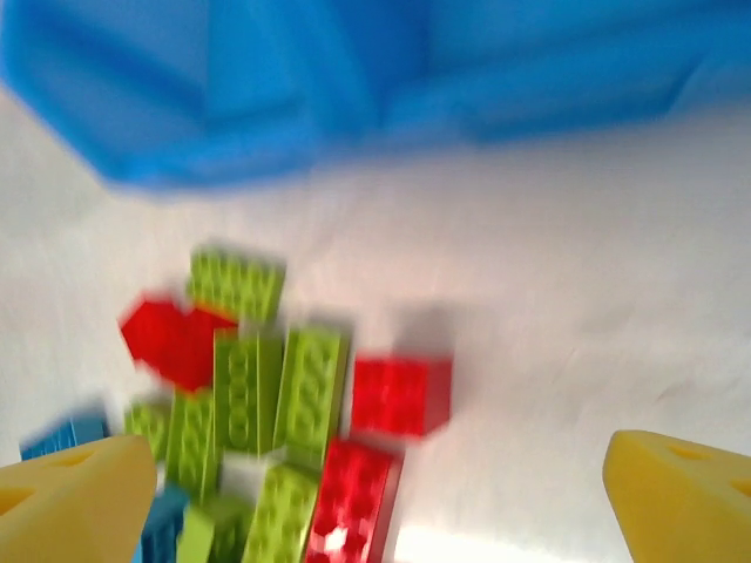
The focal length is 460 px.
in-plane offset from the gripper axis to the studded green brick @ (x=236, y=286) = Left by 3.1 inches; down by 1.8 inches.
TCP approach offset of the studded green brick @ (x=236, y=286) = 6.6 inches.
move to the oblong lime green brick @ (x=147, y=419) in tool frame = Left by 5.3 inches; down by 4.8 inches; forward by 5.6 inches.
